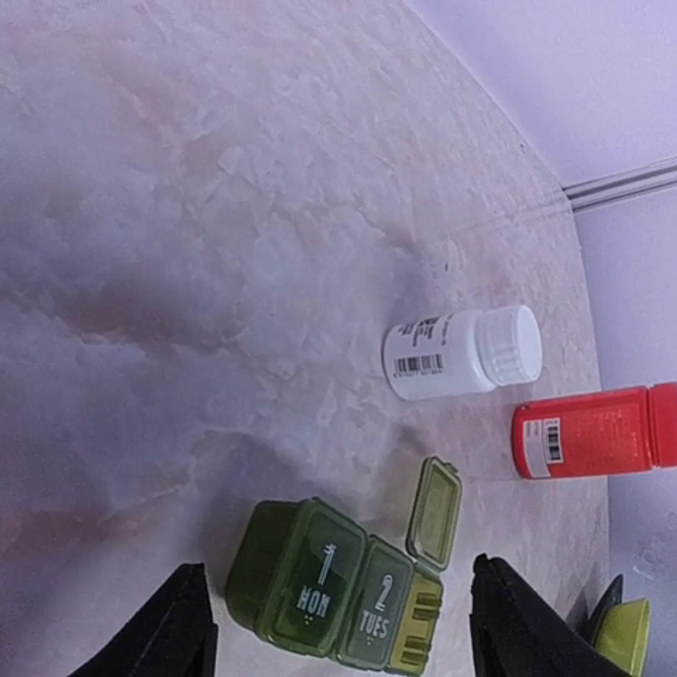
Q1. Looking at this image, would you say the red-orange bottle at <618, 430> sits more than 50 cm from the gripper's fingertips in a direct line? Yes or no?
A1. No

Q2. From the camera's view, does the gripper sit left or right of the cap at <508, 332>?
A2. left

Q3. Should the gripper be moved down or up in the picture so that it moves toward the cap at <508, 332>?
A3. up

Q4. Relative to the camera, is the cap at <508, 332> closer or farther than the red-orange bottle at <618, 430>?
A4. closer

Q5. If the red-orange bottle at <618, 430> were picked up and set down at the small white bottle at <470, 351>, which way would it have moved across the image: left or right?
A5. left

